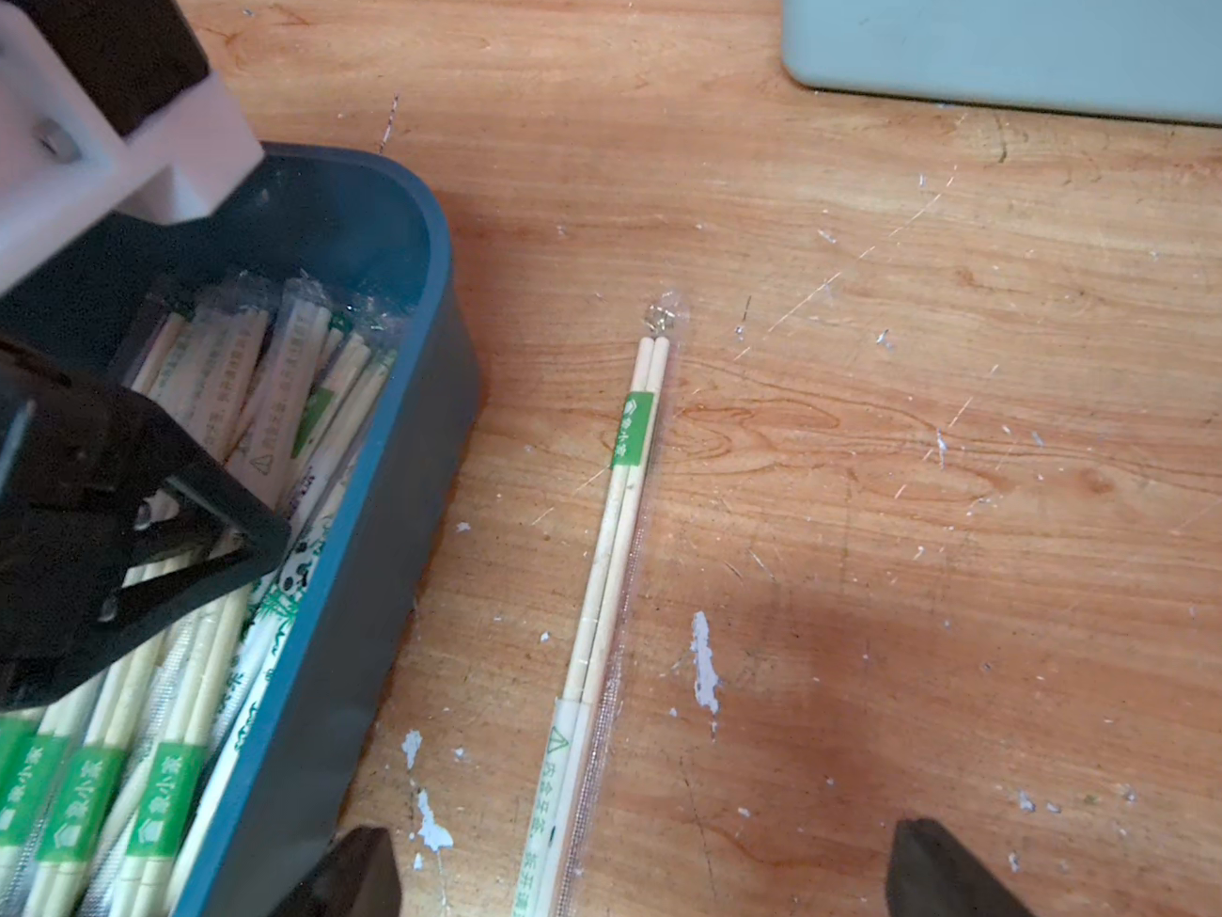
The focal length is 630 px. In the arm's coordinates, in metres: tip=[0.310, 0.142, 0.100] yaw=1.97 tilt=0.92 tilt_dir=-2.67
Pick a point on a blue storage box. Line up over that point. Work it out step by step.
Blue storage box: at (337, 214)
Going straight down, the gripper lands at: (676, 846)
Error right in the picture ~ -0.109 m
Error up in the picture ~ 0.177 m
Picture right, in the arm's axes = (cos(yaw), sin(yaw)) = (cos(1.97), sin(1.97)) = (-0.389, 0.921)
Picture up, in the arm's axes = (-sin(yaw), cos(yaw)) = (-0.921, -0.389)
Move = error right * picture right + error up * picture up = -0.109 * (-0.389, 0.921) + 0.177 * (-0.921, -0.389) = (-0.121, -0.169) m
New position = tip + move = (0.310, 0.142) + (-0.121, -0.169) = (0.189, -0.027) m
Distance to move = sqrt((-0.121)**2 + (-0.169)**2) = 0.208 m
Lined up before moving (within 0.02 m)? 0.208 >= 0.02, so no
